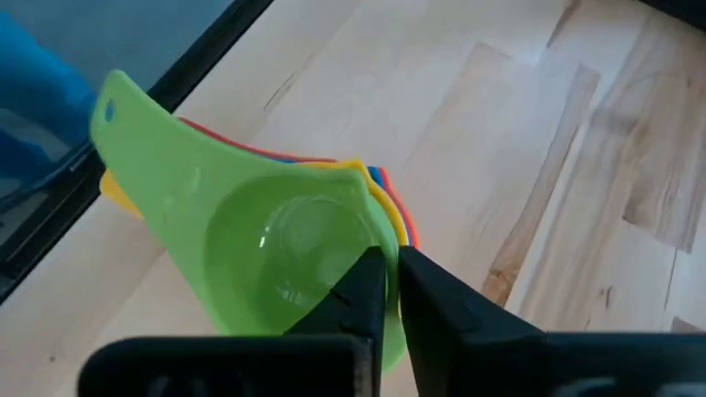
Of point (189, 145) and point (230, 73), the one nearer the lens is point (189, 145).
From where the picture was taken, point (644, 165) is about 0.231 m away.
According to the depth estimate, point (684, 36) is 0.270 m from the camera.
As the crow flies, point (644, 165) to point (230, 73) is 0.277 m.
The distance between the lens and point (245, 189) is 0.121 m.
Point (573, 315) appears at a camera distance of 0.197 m.
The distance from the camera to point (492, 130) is 0.232 m.
